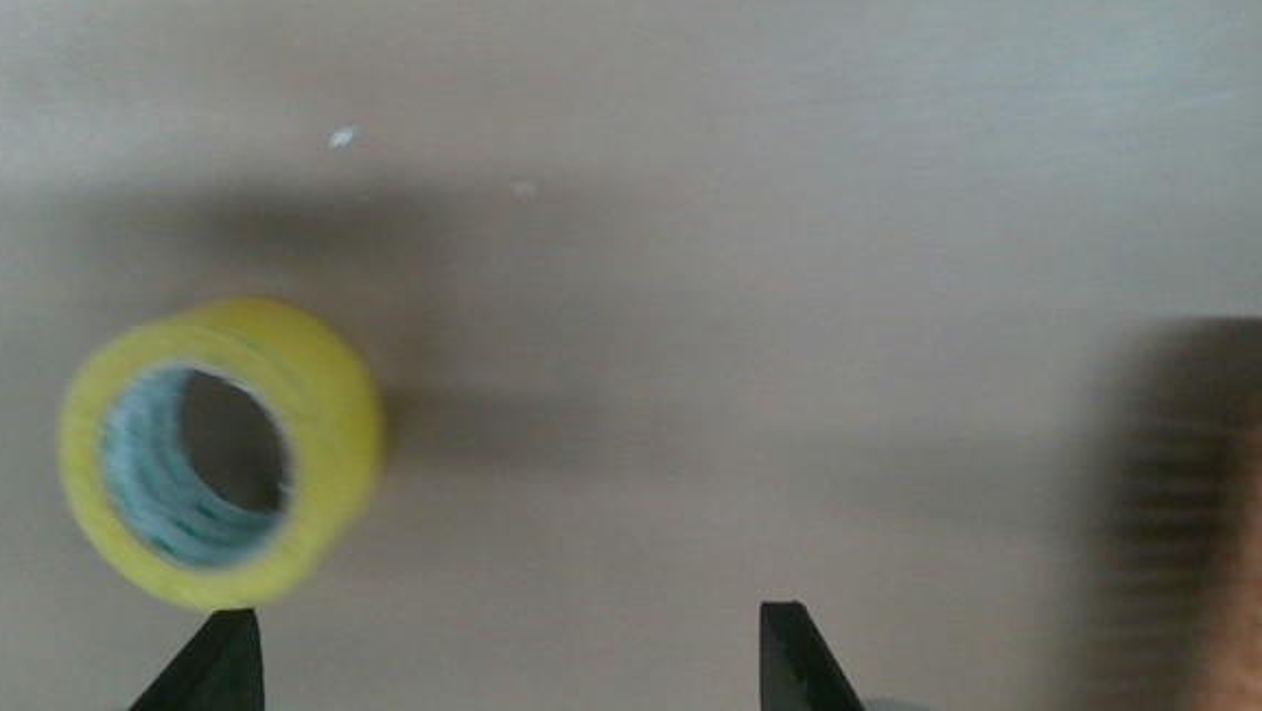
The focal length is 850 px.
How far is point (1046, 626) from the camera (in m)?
0.313
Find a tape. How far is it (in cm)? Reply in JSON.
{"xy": [208, 554], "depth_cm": 30.9}
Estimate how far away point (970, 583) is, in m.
0.315
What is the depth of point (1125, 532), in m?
0.301
